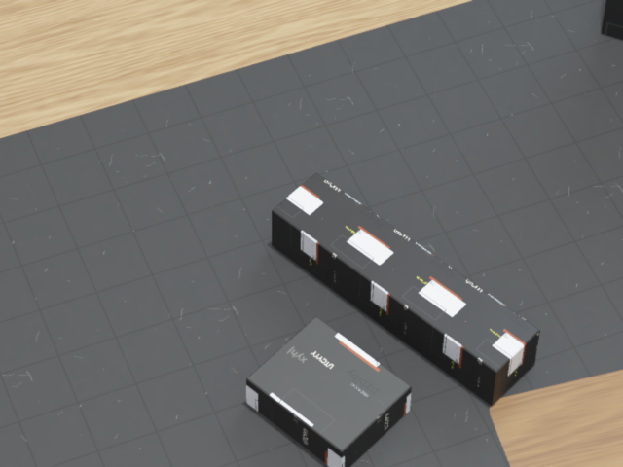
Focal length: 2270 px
Input: Need depth of the box at (405, 288) from the camera. Use m.
Output: 1.55 metres
Input: What's the camera's distance to the point at (385, 208)? Use m.
Output: 1.64 metres
Input: What is the distance between the camera and the point at (376, 309)? Use m.
Output: 1.57 metres
